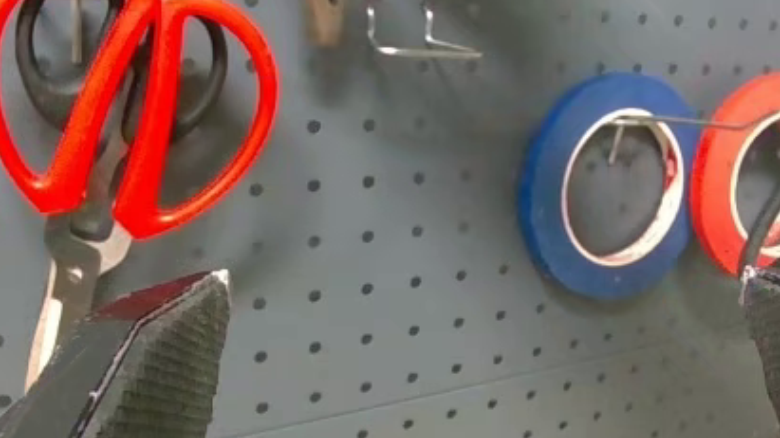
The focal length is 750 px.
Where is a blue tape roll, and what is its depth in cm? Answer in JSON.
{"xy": [594, 99], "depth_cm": 34.7}
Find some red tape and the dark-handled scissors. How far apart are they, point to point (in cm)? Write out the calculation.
Red tape: at (775, 95), depth ≈ 38.6 cm
Dark-handled scissors: at (97, 219), depth ≈ 24.3 cm
Gap in the image plane ≈ 29.8 cm
Depth gap = 38.6 − 24.3 = 14.3 cm
Distance = √(gap in the image plane² + depth gap²) = √(29.8² + 14.3²) = 33.1 cm
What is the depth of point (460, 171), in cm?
33.5
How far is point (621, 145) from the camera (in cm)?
37.2
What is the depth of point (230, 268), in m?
0.299
